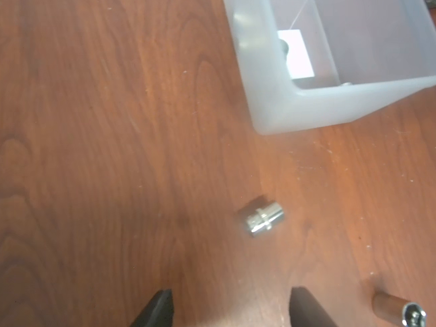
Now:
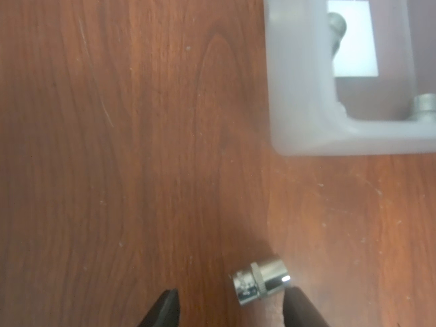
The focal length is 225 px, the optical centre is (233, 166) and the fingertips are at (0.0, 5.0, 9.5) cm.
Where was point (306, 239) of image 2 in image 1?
[288, 190]
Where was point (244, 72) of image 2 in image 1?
[226, 84]
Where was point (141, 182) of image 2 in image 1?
[167, 168]
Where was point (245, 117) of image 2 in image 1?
[232, 114]
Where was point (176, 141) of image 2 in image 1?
[187, 136]
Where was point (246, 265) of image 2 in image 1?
[253, 211]
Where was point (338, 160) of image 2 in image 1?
[300, 133]
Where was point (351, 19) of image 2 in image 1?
[290, 43]
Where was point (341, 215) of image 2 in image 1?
[308, 170]
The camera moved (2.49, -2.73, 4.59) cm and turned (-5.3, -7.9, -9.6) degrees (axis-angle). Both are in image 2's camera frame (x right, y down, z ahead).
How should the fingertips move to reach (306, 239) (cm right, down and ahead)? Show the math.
Match in image 1: (288, 190)
Lens distortion: small
Without the rotation = (288, 190) rotated by (5.3, 7.9, 9.6) degrees = (318, 182)
Parallax in y = 182 - 239 = -57 px
Pixels from centre = 182 - 166 = 16 px
Depth = (focal length * move down - pixels from centre * move ahead) / parallax = (225 * (-2.73) - 16 * 4.59) / (-57) = (-614.25 - 73.44) / (-57) = -687.69 / (-57) = 12.1 cm
Right of the camera: about 3.9 cm
Down from the camera: about 3.7 cm
Offset = (right, down, depth) - fingertips = (3.9, 3.7, 12.1) - (0.0, 5.0, 9.5) = (3.9, -1.3, 2.6) cm
Between the fingers? no
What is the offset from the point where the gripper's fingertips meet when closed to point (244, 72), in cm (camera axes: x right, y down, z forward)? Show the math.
Match in image 1: (226, 84)
Lens distortion: small
Without the rotation = (226, 84) rotated by (5.3, 7.9, 9.6) degrees = (274, 61)
Parallax in x = 274 - 244 = 30 px
Pixels from centre = 274 - 233 = 41 px
Depth = (focal length * move right - pixels from centre * move ahead) / parallax = (225 * 2.49 - 41 * 4.59) / 30 = (560.25 - 188.19) / 30 = 372.06 / 30 = 12.4 cm
Right of the camera: about 0.6 cm
Down from the camera: about -4.9 cm
Offset = (right, down, depth) - fingertips = (0.6, -4.9, 12.4) - (0.0, 5.0, 9.5) = (0.6, -9.9, 2.9) cm
Between the fingers? no
